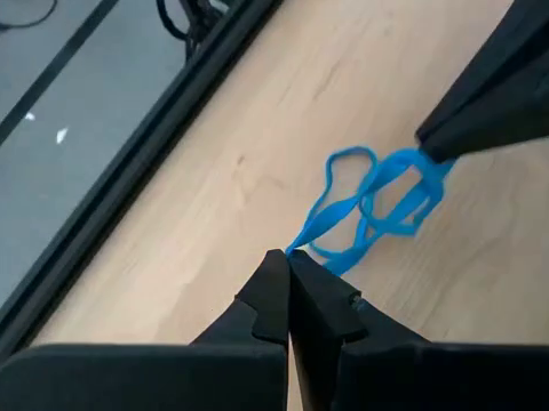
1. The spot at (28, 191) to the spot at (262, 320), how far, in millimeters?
1432 millimeters
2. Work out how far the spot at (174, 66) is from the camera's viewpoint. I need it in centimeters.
127.7 centimeters
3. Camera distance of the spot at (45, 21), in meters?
1.427 meters
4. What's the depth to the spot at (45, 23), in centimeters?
142.4 centimeters
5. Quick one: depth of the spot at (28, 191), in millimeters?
1218 millimeters
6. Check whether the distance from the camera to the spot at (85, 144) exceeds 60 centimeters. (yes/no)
yes
